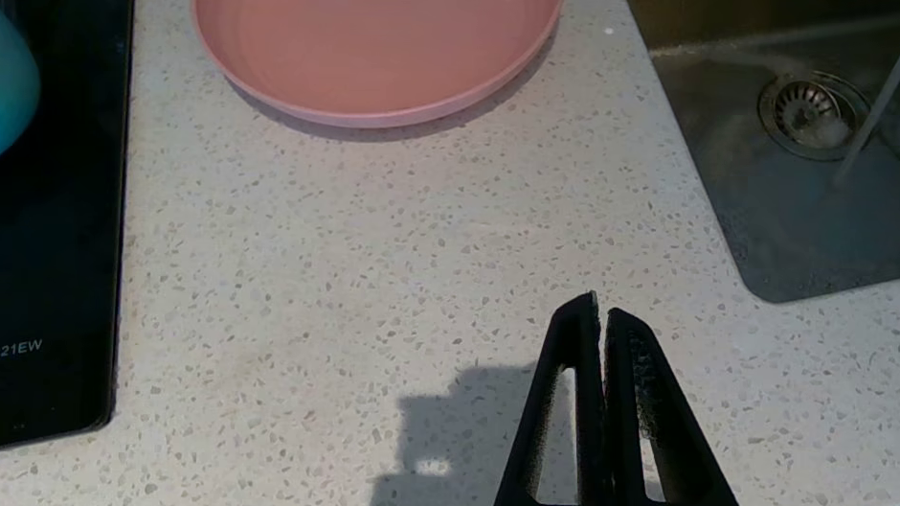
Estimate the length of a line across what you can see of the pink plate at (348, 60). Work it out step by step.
Physical span ≈ 16.8 cm
Edge pixels: (213, 60), (531, 60)
Span in pixels = 531 - 213 = 318 px
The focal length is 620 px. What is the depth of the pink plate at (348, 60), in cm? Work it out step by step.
Distance from the camera = focal length · physical span / span in pixels = 620 · 16.8 / 318 = 32.8 cm
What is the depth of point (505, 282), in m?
0.30
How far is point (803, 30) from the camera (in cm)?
64.6
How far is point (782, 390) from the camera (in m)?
0.28
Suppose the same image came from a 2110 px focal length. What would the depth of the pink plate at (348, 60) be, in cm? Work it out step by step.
Distance from the camera = focal length · physical span / span in pixels = 2110 · 16.8 / 318 = 111.5 cm
